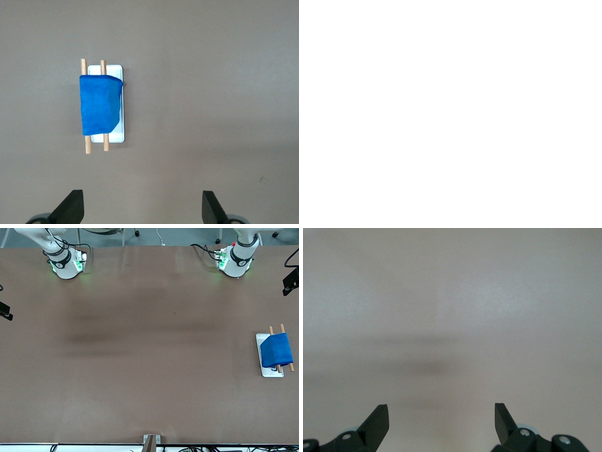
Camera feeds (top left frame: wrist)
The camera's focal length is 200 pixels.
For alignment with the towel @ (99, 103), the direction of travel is left.
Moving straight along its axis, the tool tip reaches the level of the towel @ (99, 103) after 36.3 centimetres.
